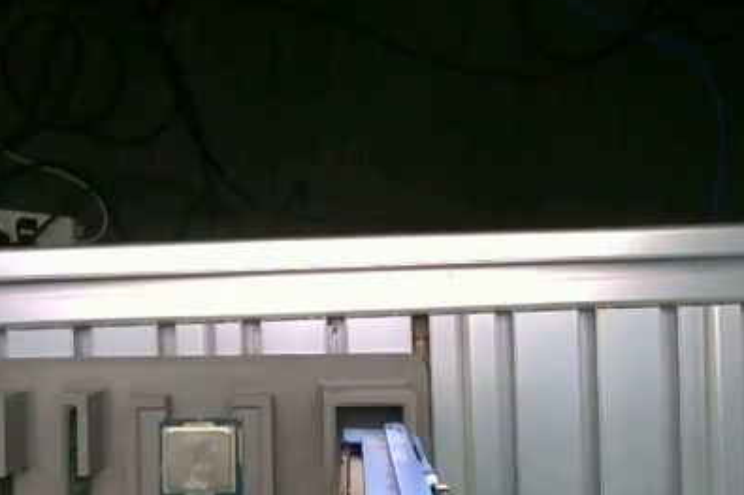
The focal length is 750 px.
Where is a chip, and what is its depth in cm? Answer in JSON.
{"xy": [200, 462], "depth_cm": 33.1}
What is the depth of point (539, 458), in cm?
35.6
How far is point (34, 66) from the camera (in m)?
1.174
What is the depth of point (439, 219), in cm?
117.9
